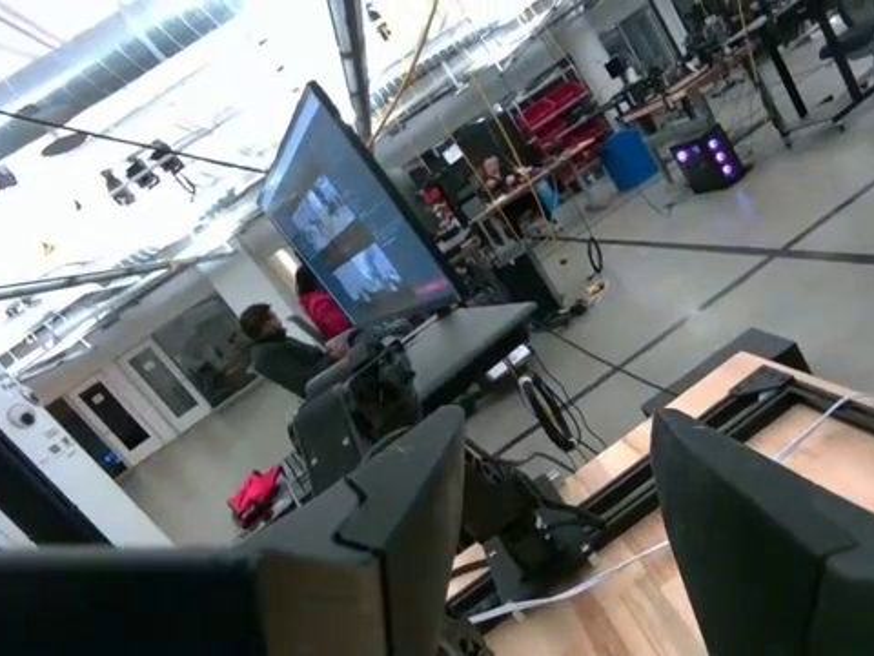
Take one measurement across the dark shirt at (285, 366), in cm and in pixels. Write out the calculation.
True size ≈ 25.8 cm
Edges: (277, 382), (300, 340)
Apparent size = √((300 - 277)² + (382 - 340)²) = 48 px
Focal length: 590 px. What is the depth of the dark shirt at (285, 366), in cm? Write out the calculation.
Depth = focal length × true size / apparent size = 590 × 25.8 / 48 = 317.1 cm
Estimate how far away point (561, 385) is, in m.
3.315
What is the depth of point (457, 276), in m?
1.011
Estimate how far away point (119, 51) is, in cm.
294.7
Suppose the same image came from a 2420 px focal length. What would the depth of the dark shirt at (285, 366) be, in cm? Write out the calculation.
Depth = focal length × true size / apparent size = 2420 × 25.8 / 48 = 1300.8 cm
